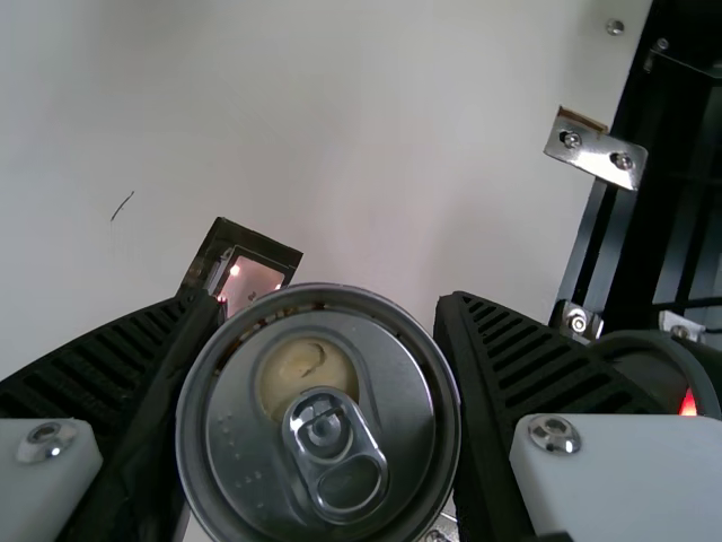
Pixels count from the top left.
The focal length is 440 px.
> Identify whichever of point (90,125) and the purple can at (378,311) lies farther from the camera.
point (90,125)
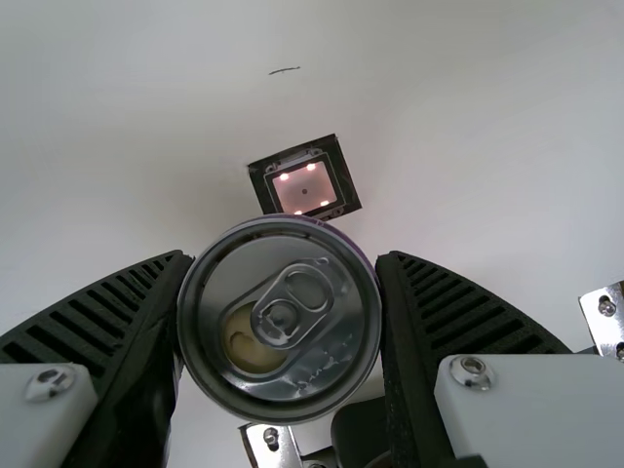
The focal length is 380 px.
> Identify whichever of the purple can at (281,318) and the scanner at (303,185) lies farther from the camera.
the scanner
